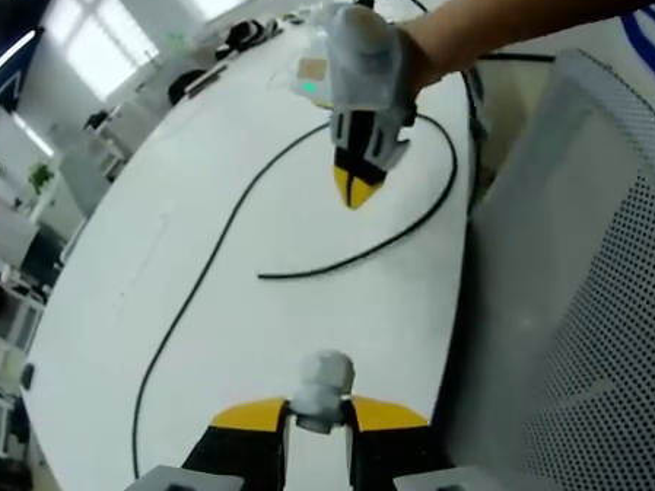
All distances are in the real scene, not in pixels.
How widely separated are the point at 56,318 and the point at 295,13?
1.592 m

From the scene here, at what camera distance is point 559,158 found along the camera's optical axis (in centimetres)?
17.0

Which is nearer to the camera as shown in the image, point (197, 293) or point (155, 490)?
point (155, 490)

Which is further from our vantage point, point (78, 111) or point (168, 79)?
point (78, 111)

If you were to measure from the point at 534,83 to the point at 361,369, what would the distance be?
2.186 metres

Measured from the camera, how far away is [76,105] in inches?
122.46

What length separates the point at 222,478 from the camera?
0.165 feet

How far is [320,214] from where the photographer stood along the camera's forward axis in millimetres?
431

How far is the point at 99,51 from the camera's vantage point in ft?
7.604

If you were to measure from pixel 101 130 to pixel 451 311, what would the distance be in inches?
138.11

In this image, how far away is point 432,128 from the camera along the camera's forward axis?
17.59 inches

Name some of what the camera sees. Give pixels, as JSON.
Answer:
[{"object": "pale cable gland", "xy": [323, 385]}]

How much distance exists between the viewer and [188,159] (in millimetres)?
735

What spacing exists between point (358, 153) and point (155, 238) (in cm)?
50.5

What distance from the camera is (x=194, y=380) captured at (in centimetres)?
35.6

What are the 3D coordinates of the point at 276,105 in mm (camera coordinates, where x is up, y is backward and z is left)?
(349, -702, 123)

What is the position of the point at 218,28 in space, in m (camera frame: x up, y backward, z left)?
(1.913, -2.070, 0.923)
